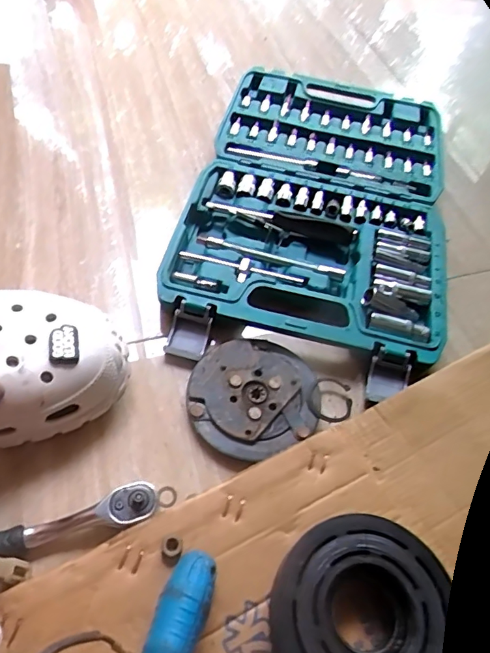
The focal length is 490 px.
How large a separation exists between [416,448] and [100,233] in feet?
1.123

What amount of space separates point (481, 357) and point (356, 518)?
187 millimetres

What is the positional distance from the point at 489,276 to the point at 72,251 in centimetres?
41.1

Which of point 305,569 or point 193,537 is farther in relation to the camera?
point 193,537

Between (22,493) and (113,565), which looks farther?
(22,493)

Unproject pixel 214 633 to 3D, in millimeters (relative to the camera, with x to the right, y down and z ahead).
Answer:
(-18, 181, 286)

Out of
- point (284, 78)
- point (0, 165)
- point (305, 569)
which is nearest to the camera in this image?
point (305, 569)

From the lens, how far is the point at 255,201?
1.590 ft

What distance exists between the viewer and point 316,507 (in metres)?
0.329

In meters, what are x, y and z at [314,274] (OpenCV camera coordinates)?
(0.062, -0.047, 0.437)

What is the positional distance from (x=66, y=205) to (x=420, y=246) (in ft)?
1.160

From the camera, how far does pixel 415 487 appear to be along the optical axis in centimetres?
34.5

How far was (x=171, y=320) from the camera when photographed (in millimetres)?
414

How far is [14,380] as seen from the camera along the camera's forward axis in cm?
31.0

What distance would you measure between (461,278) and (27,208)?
1.427 feet

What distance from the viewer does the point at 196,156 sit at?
55.2 centimetres

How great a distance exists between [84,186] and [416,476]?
0.416 meters

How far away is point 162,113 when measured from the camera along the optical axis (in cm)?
59.5

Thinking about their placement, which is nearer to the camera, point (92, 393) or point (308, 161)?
point (92, 393)

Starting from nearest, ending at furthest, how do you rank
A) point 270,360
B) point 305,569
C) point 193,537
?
point 305,569 < point 193,537 < point 270,360

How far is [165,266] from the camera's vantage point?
423mm

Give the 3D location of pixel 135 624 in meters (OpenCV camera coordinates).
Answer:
(-0.063, 0.173, 0.283)

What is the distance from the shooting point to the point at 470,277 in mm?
487
